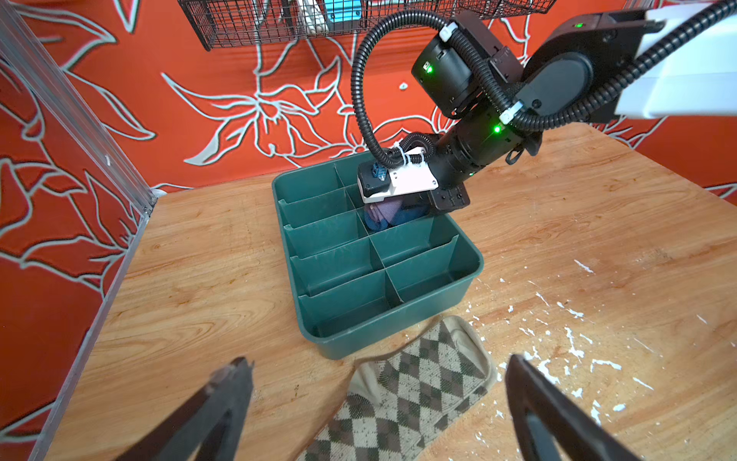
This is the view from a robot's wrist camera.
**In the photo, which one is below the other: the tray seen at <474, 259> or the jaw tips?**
The jaw tips.

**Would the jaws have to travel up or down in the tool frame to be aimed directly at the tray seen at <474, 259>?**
Down.

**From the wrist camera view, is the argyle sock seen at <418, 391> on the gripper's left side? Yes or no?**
No.

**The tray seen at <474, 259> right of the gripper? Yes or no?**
Yes.

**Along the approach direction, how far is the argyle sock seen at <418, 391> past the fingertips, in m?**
0.12 metres.

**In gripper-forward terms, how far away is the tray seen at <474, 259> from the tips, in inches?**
9 inches.

